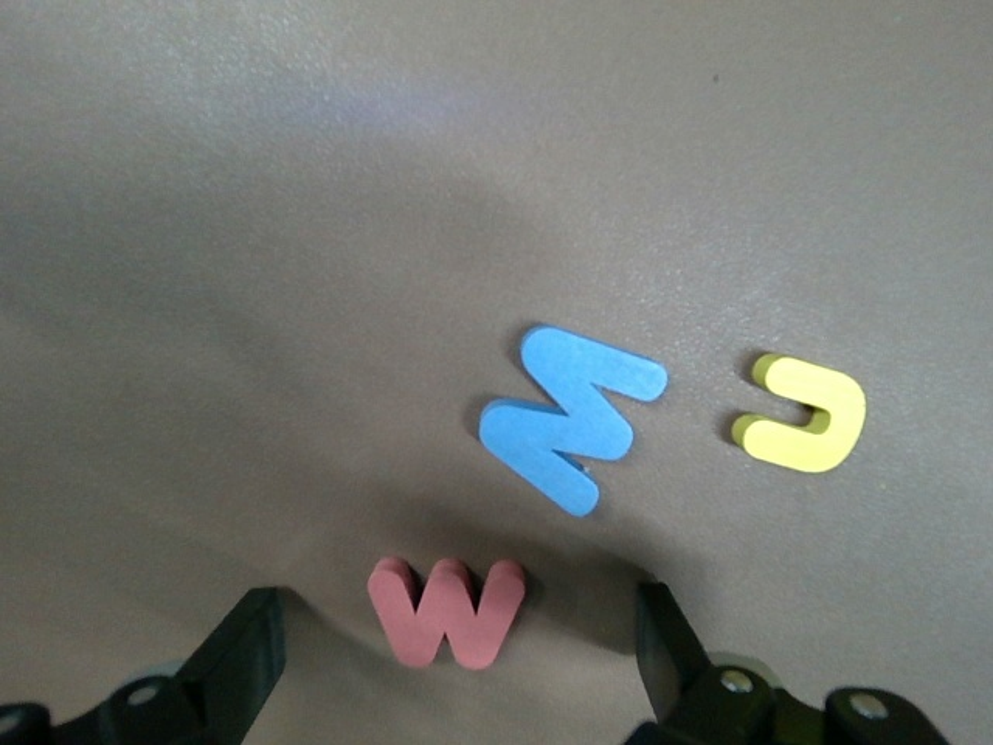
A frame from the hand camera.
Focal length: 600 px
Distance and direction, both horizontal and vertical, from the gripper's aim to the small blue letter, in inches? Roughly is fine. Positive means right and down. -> 1, -2
